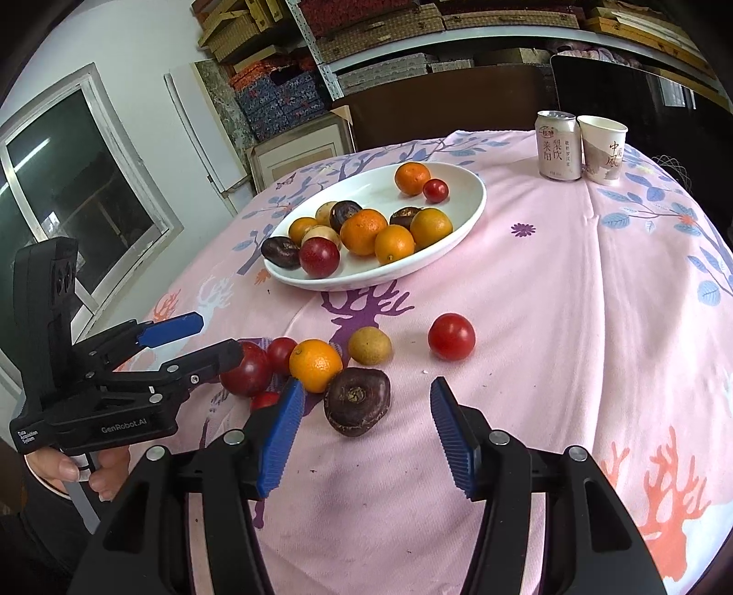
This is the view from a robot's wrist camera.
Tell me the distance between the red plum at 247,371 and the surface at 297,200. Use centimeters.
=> 40.9 centimeters.
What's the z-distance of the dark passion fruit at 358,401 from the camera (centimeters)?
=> 16.1 centimeters.
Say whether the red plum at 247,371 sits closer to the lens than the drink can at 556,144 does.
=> Yes.
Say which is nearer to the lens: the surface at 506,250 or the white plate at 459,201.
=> The surface at 506,250.
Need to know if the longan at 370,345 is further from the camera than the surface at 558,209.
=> No.
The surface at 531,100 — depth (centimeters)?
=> 67.8 centimeters.
